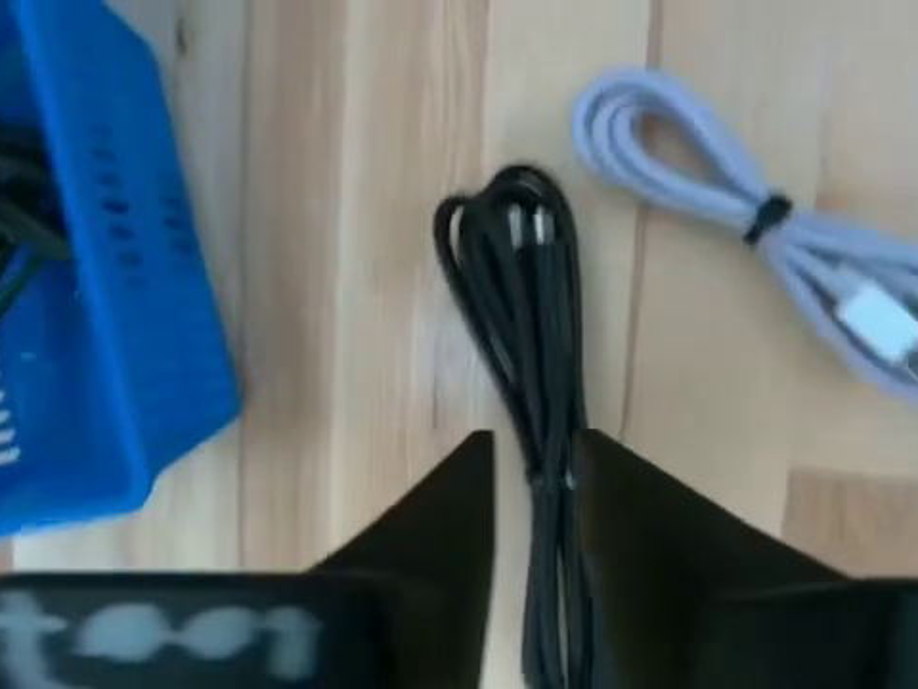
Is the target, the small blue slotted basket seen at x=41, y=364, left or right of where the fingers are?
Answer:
left
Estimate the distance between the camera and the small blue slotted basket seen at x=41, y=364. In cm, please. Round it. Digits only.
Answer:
22
